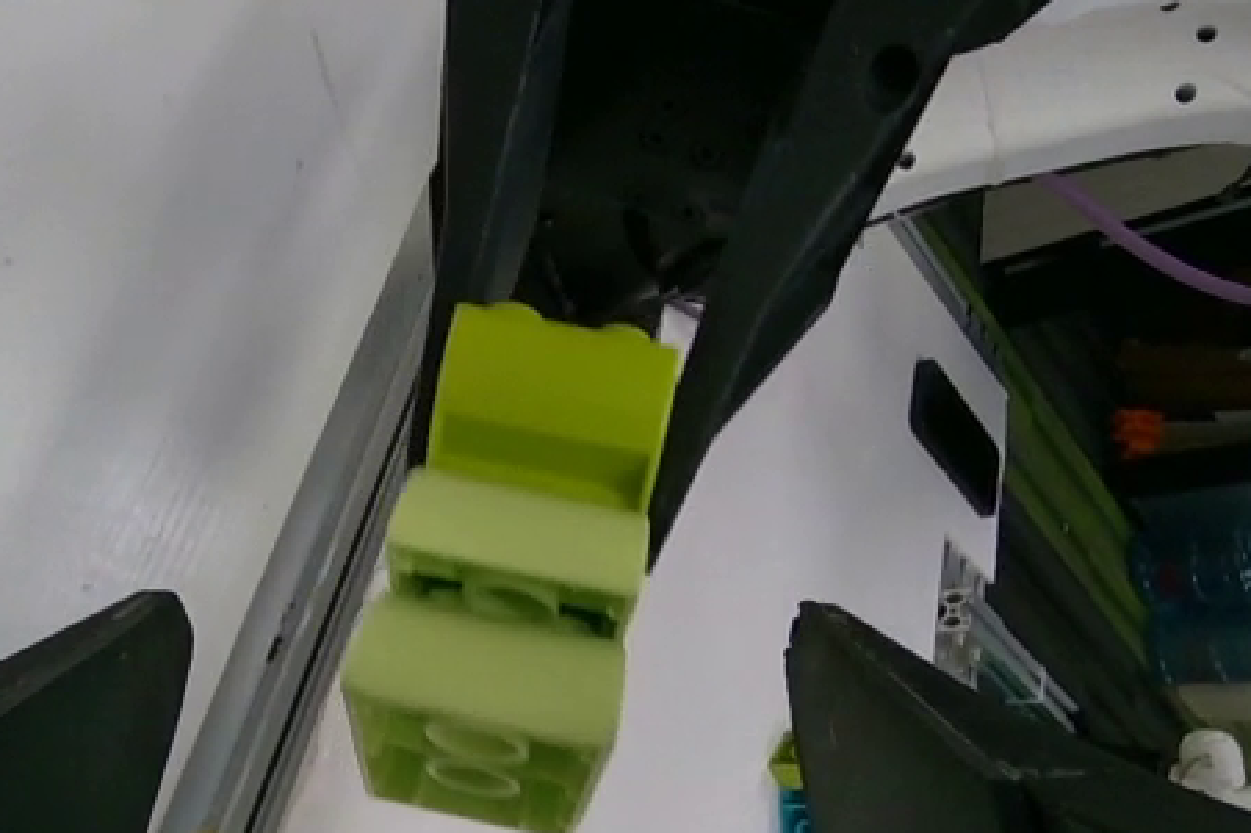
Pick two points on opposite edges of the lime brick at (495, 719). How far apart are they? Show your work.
Actual span ≈ 3.1 cm
Opposite edges: (344, 687), (609, 744)
Apparent span = sqrt((609 - 344)^2 + (744 - 687)^2) = 271 px
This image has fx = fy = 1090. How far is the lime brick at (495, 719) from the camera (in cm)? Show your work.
Distance = focal length * actual span / apparent span = 1090 * 3.1 / 271 = 12.5 cm
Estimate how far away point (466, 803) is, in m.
0.157
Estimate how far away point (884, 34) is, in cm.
15.0
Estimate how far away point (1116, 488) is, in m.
4.282
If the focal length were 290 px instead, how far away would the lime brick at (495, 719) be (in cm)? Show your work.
Distance = focal length * actual span / apparent span = 290 * 3.1 / 271 = 3.3 cm
